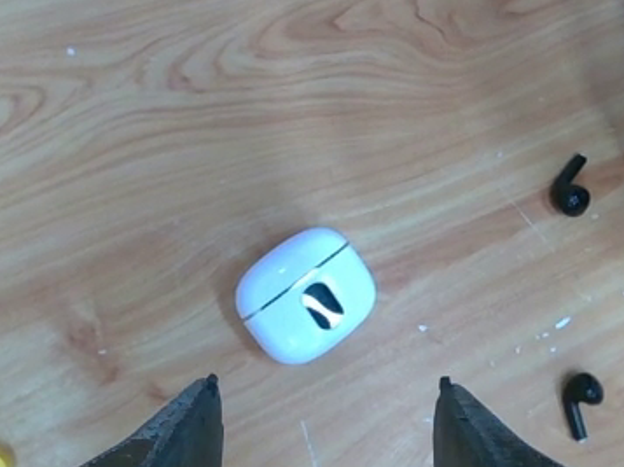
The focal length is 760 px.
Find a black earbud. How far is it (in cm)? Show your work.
Pixel: (570, 196)
Opposite edges: (570, 160), (570, 216)
Span in pixels = 216 − 160 = 56 px
Physical span ≈ 2.7 cm
Distance = focal length × physical span ÷ span in pixels = 760 × 2.7 ÷ 56 = 36.6 cm
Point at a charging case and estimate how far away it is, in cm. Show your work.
Pixel: (308, 292)
Opposite edges: (254, 335), (359, 256)
Span in pixels = √((359 − 254)² + (335 − 256)²) = 131 px
Physical span ≈ 5.2 cm
Distance = focal length × physical span ÷ span in pixels = 760 × 5.2 ÷ 131 = 30.2 cm
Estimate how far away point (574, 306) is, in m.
0.36
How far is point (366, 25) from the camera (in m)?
0.34
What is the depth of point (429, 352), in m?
0.33
